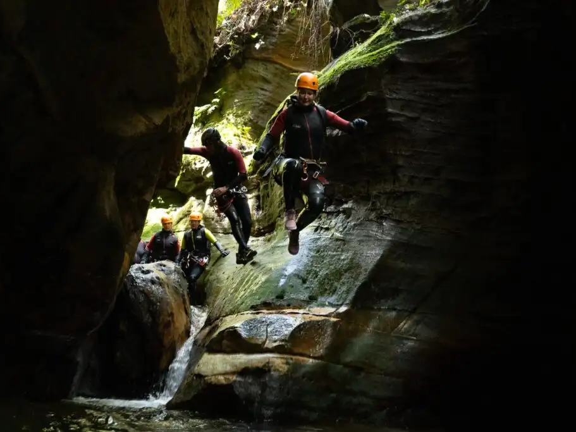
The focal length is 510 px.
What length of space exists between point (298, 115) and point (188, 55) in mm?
1634

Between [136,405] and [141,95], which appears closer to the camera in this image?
[141,95]

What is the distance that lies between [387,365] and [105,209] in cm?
362

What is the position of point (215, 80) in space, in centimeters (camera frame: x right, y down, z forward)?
(-225, -418, 1574)

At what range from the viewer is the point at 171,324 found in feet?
26.2

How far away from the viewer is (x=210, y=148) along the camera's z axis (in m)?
7.94

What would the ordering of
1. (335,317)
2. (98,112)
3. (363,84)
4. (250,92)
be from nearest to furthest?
1. (98,112)
2. (335,317)
3. (363,84)
4. (250,92)

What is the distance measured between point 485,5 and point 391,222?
3063 mm

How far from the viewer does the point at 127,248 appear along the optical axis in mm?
6674

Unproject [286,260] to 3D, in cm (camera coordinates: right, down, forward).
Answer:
(-3, 63, 726)

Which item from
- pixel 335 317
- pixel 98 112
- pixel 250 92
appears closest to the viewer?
pixel 98 112

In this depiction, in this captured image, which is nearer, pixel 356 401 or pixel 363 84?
pixel 356 401

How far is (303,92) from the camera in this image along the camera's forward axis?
634 cm

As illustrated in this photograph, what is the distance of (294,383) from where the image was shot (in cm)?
542

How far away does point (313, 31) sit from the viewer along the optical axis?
10897 millimetres

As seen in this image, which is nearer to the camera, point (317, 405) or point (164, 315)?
point (317, 405)

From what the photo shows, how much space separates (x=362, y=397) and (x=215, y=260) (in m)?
6.24

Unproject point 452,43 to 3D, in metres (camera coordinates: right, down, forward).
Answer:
(2.19, -2.29, 6.71)

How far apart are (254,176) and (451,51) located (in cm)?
579

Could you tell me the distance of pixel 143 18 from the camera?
443cm

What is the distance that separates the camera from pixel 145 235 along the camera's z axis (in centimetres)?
1333

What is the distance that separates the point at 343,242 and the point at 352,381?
1994mm

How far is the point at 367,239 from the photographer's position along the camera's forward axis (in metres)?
6.66
